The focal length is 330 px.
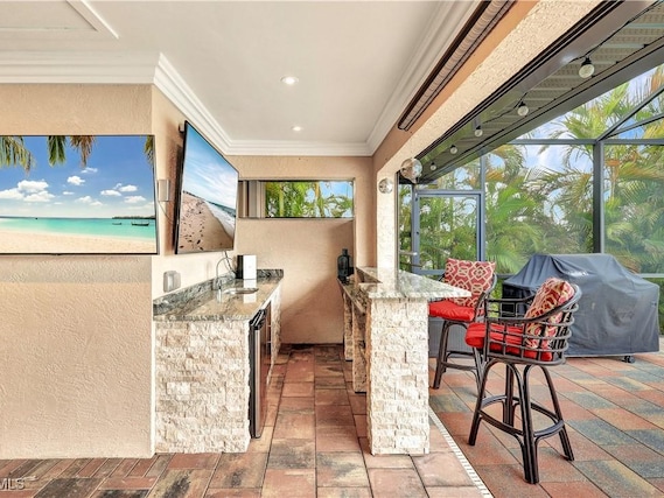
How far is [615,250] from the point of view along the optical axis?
16.8ft

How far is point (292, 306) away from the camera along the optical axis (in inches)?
171

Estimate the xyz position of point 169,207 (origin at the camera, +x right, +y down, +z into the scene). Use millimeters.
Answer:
(-1138, -294, 2265)

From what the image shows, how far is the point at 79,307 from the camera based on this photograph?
2.00 m

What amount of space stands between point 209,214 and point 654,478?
3349 millimetres

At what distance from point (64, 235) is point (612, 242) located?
6.61 metres

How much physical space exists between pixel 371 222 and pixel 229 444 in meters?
2.72

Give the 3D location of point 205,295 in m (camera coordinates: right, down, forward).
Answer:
(-1.10, 0.41, 2.84)

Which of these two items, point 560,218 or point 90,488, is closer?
point 90,488

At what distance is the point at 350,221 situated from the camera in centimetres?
435

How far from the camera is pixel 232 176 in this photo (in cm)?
325

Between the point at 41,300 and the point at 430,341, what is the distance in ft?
11.4

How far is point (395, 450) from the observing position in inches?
81.6

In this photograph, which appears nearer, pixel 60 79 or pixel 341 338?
pixel 60 79

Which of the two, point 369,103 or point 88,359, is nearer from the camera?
point 88,359

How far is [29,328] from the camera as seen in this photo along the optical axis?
1.99 meters

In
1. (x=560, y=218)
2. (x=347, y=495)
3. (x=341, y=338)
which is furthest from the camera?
(x=560, y=218)

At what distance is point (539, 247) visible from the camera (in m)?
5.18

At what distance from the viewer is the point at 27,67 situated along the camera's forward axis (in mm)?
1935

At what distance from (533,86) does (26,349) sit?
3664 millimetres

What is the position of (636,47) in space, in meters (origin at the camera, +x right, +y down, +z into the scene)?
(1.71, -1.14, 1.94)

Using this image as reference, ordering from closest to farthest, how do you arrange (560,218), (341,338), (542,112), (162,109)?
(162,109) < (542,112) < (341,338) < (560,218)

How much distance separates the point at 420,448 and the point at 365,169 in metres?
2.93
